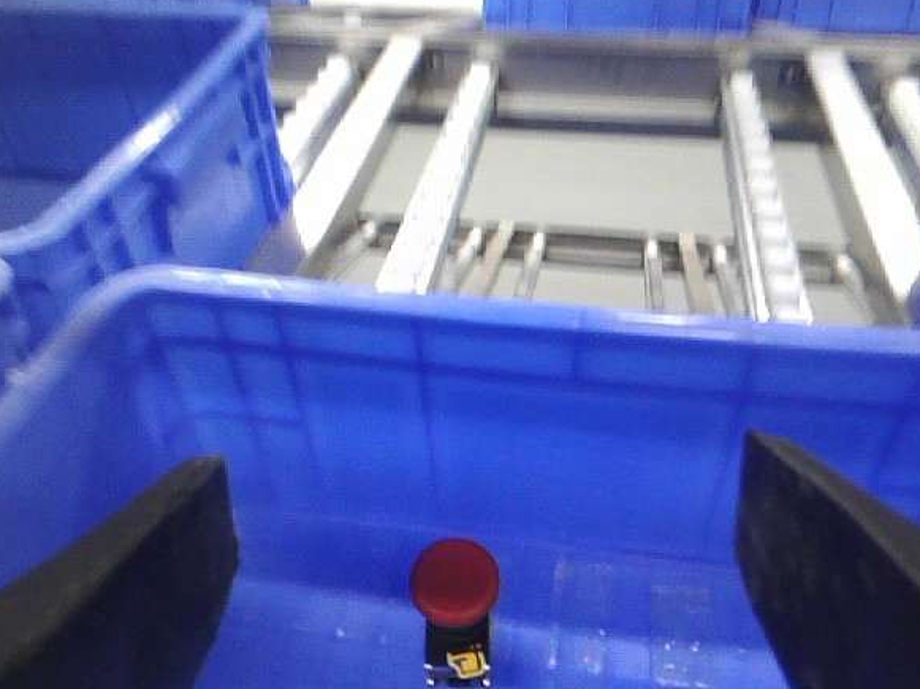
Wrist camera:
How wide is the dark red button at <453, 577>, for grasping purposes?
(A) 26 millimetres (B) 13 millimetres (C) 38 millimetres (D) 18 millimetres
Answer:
(C)
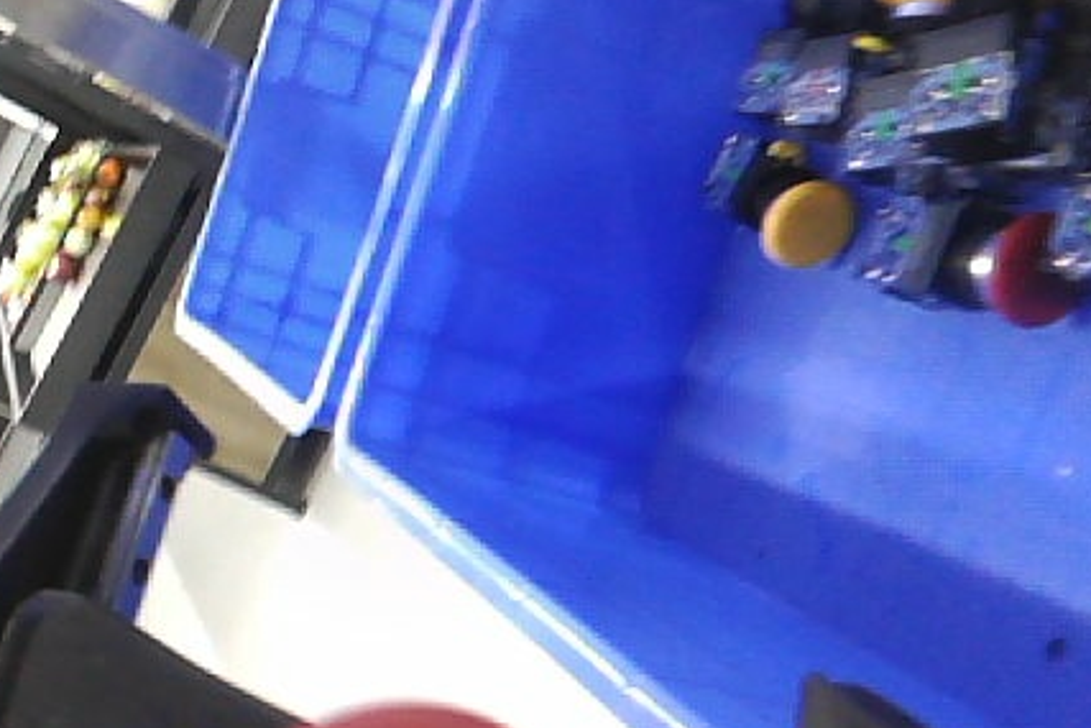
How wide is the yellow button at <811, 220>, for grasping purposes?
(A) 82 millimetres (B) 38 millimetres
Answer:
(B)
